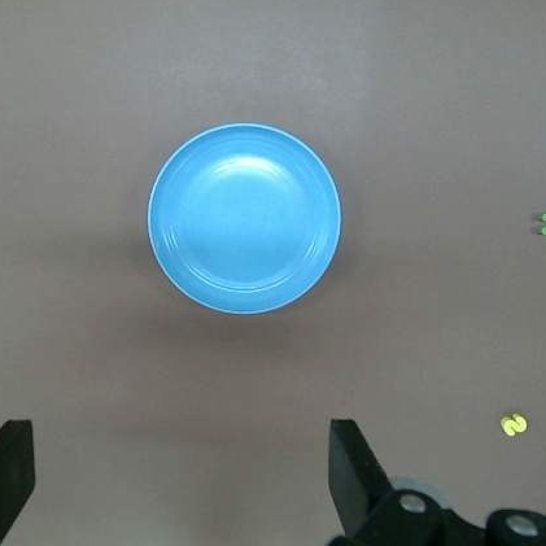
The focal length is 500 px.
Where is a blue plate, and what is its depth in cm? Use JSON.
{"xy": [245, 217], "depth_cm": 53.3}
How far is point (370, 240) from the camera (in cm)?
53.7
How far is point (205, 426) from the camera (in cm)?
58.3
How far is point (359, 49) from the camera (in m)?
0.503
